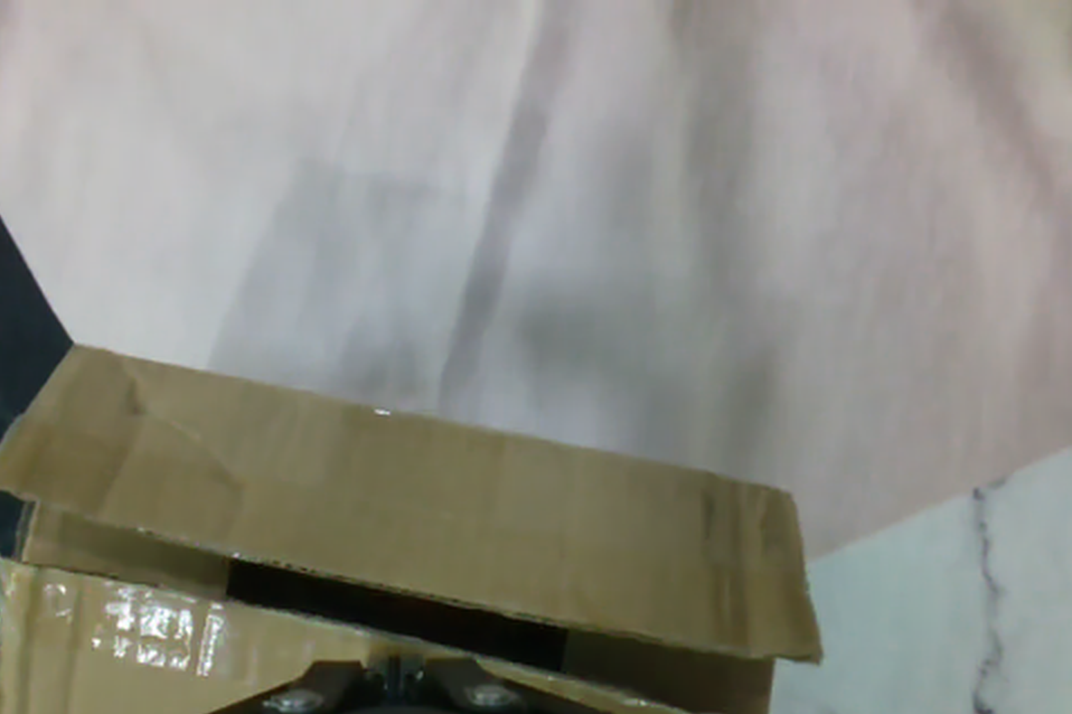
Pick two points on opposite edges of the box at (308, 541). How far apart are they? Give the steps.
Physical size ≈ 20.9 cm
Endpoints: (22, 547), (798, 533)
Size in the image = √((798 - 22)² + (547 - 533)²) = 776 px
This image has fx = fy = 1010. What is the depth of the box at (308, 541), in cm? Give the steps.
Distance from the camera = focal length · physical size / size in the image = 1010 · 20.9 / 776 = 27.2 cm
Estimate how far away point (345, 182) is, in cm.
42.0
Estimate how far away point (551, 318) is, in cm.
41.4
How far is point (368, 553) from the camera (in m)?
0.251
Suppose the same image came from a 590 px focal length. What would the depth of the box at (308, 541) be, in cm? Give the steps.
Distance from the camera = focal length · physical size / size in the image = 590 · 20.9 / 776 = 15.9 cm
